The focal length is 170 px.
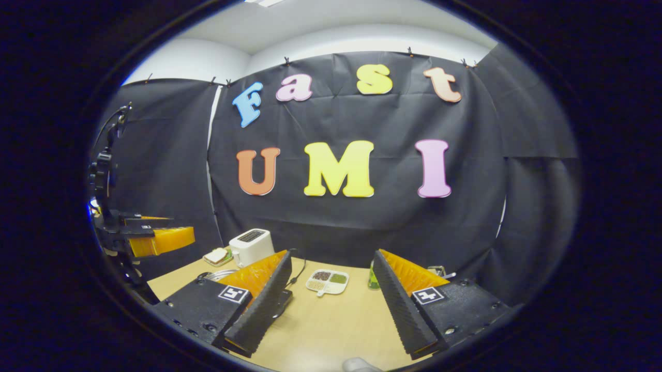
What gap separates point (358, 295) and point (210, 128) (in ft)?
5.25

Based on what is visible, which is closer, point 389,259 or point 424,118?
point 389,259

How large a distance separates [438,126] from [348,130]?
470 millimetres

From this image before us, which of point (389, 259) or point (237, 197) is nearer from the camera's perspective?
point (389, 259)

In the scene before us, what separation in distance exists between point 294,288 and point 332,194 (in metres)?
0.53

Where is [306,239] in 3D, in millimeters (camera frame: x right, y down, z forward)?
(-143, 314, 876)

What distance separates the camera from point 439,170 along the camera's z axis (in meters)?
0.67

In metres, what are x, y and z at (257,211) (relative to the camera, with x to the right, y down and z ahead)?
(-0.457, 0.147, 0.926)

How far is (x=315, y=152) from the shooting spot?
83.3 cm

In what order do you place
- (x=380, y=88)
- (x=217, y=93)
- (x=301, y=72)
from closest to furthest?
(x=380, y=88) → (x=301, y=72) → (x=217, y=93)

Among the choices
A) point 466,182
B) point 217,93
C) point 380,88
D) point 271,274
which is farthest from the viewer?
point 217,93

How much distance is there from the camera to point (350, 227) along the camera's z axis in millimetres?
814

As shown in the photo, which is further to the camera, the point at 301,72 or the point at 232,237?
the point at 232,237

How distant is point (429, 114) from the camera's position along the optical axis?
0.66 meters

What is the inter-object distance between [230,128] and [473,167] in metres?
1.53

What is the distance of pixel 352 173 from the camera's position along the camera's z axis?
0.81 metres

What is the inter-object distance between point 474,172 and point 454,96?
490 mm

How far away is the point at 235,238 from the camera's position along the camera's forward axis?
635 millimetres

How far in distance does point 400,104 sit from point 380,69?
0.30 metres

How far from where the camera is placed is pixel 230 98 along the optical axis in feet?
3.08

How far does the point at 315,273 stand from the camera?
637mm

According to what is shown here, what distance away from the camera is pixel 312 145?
0.83m

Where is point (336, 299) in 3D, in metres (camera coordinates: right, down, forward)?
(0.015, 0.455, 0.483)
